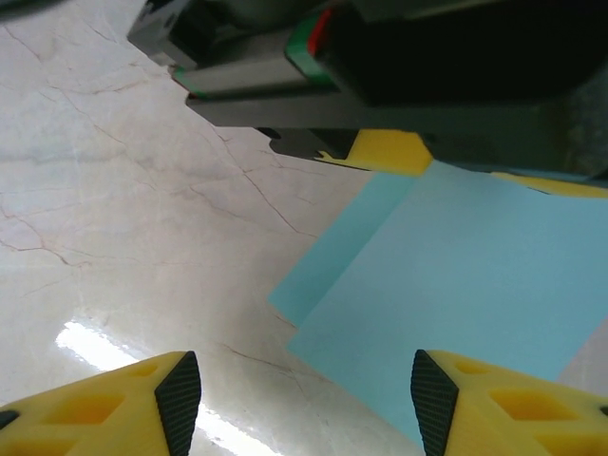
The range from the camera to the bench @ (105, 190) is 144 mm.
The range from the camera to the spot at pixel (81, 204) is 143 mm.
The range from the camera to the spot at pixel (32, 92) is 149 mm.
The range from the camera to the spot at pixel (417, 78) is 44 mm.
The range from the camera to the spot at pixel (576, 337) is 134 mm.
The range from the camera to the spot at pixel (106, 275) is 140 mm.
